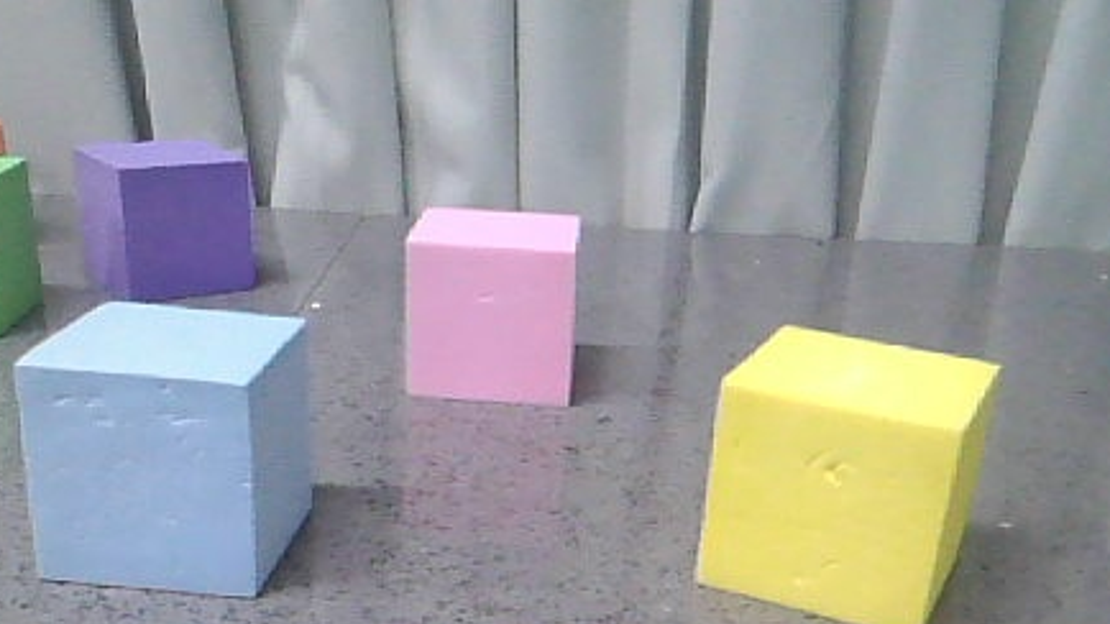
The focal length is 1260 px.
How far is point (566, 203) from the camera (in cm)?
75.8
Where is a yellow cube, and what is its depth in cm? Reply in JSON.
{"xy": [850, 438], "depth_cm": 31.6}
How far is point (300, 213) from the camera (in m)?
0.749
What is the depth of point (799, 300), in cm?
63.0
